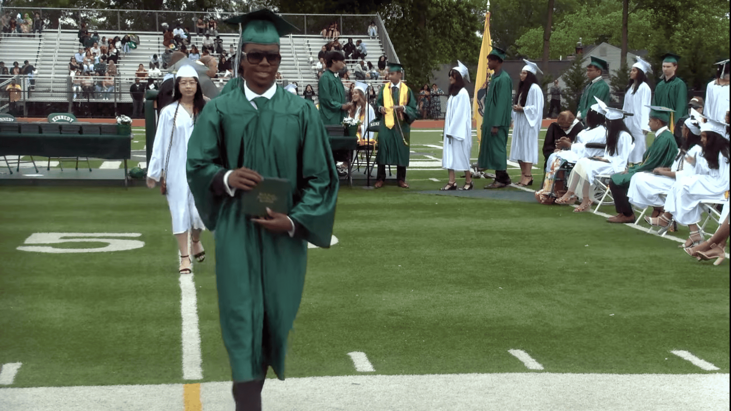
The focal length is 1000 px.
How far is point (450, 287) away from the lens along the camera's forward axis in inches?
333

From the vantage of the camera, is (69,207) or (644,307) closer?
(644,307)

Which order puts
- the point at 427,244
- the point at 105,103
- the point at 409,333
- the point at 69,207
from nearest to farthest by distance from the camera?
the point at 409,333
the point at 427,244
the point at 69,207
the point at 105,103

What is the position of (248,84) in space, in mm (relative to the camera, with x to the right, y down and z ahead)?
(-524, -540, 4473)

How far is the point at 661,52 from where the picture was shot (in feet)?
155

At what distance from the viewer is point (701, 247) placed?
970 cm

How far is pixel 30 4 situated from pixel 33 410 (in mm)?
57653

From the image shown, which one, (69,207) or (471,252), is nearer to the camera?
(471,252)

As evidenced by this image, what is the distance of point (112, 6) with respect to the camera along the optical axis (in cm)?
5978

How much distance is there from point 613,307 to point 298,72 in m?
32.9

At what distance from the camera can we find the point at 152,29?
1588 inches

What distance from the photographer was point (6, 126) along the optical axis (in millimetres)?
15695

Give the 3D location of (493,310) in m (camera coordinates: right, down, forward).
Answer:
(0.97, 0.79, 7.59)

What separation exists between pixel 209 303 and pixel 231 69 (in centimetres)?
2899

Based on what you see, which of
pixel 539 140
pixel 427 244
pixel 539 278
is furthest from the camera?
pixel 539 140

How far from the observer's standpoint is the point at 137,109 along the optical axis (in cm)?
3522

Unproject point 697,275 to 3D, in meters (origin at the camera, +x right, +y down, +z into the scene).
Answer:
(3.01, 0.63, 9.09)

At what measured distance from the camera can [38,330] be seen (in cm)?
687

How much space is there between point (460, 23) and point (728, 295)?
159 ft

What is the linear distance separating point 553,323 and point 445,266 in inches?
94.8

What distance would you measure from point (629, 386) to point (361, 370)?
1524 mm

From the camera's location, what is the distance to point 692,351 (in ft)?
21.0

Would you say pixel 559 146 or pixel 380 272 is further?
pixel 559 146
